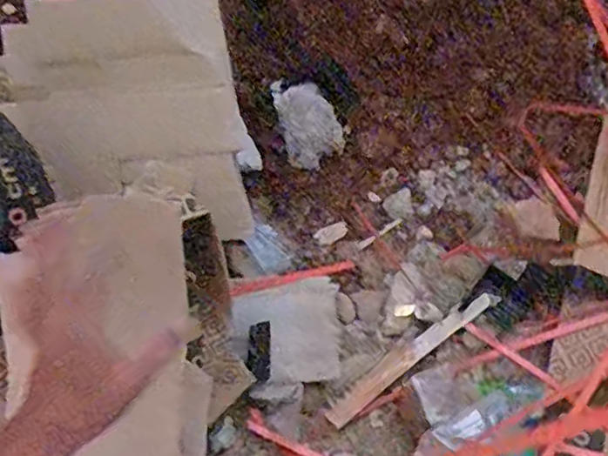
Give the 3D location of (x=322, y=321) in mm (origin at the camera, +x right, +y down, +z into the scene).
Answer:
(22, 109, 753)

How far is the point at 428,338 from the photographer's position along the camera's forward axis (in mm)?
752

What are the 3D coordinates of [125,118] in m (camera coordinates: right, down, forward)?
(-0.178, -0.109, 0.647)

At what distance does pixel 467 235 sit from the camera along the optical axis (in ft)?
2.619

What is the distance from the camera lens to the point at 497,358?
2.403 ft

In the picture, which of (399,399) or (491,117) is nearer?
(399,399)

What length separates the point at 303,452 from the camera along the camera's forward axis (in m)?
0.708

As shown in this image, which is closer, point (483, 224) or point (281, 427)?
point (281, 427)

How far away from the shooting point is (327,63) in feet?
2.605

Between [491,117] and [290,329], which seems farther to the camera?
[491,117]

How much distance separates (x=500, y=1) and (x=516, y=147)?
0.183m

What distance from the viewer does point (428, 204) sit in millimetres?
815

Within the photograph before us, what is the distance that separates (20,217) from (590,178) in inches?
25.36

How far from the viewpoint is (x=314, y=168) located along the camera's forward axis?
817mm

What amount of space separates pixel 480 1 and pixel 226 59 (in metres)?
0.339

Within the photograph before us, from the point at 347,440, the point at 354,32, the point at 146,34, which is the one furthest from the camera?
the point at 354,32

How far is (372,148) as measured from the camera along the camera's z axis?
0.817 meters

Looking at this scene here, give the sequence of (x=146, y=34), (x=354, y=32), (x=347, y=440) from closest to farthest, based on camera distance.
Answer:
(x=146, y=34)
(x=347, y=440)
(x=354, y=32)

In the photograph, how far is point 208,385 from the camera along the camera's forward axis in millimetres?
639

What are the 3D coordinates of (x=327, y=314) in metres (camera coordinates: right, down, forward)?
(0.028, 0.102, 0.757)

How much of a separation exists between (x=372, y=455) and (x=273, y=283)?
0.218m

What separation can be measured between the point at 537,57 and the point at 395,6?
0.196 m

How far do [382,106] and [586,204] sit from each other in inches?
10.84
